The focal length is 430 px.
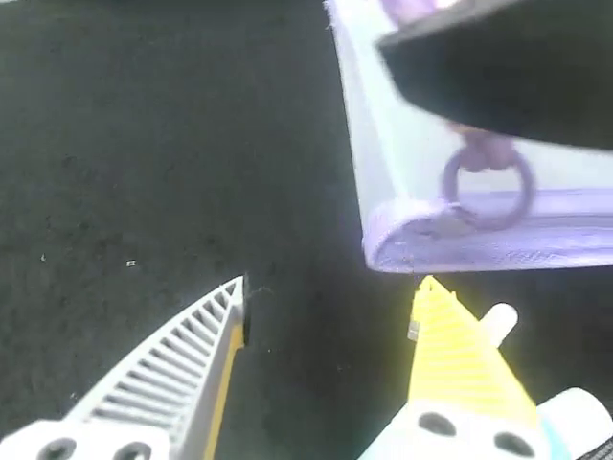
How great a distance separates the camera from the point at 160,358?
94mm

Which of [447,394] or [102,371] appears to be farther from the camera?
[102,371]

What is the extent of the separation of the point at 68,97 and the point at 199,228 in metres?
0.143

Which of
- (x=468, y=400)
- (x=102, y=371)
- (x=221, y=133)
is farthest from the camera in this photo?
(x=221, y=133)

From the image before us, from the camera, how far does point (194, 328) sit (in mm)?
104

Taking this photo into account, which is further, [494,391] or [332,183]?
[332,183]

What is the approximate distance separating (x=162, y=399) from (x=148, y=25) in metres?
0.314

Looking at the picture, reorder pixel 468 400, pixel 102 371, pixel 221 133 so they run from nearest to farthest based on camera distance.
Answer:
1. pixel 468 400
2. pixel 102 371
3. pixel 221 133

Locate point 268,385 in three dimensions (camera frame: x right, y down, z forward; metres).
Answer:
(-0.012, 0.069, 0.187)

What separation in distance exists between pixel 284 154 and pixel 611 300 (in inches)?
7.14

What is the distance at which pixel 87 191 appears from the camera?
0.810 ft

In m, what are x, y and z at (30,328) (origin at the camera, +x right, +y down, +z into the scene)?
(-0.123, 0.048, 0.203)

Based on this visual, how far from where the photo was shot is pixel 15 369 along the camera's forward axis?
19.3 cm

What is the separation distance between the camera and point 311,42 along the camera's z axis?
0.312 meters

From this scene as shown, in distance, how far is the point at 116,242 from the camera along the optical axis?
227 millimetres

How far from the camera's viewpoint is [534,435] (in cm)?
7.1

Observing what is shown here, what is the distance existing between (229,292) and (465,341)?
0.063m

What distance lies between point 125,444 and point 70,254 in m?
0.180

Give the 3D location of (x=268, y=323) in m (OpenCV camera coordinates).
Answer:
(-0.013, 0.046, 0.201)

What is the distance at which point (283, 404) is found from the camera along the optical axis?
182 millimetres

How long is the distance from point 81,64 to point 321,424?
0.281m

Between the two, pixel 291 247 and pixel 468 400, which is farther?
pixel 291 247

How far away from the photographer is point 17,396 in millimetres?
187
